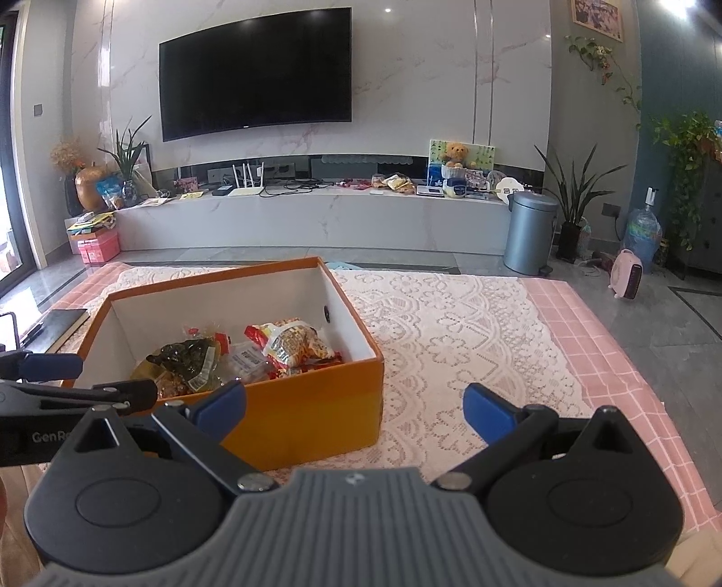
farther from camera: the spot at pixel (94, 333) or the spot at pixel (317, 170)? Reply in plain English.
The spot at pixel (317, 170), I'd say.
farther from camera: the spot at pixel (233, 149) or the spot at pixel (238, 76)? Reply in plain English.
The spot at pixel (233, 149), I'd say.
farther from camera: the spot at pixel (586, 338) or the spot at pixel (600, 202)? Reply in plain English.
The spot at pixel (600, 202), I'd say.
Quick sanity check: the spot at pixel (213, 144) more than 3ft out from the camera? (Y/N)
Y
